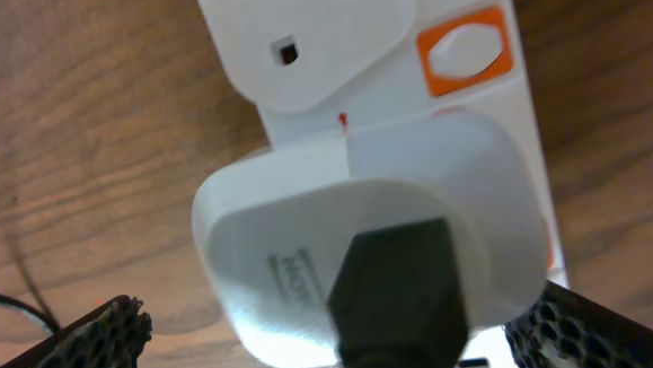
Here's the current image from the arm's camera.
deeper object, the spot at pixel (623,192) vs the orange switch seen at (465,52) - the spot at pixel (623,192)
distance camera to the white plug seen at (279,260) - 71 mm
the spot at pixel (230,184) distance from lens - 73 mm
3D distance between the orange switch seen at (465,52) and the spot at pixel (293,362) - 81 mm
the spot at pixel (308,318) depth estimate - 74 mm
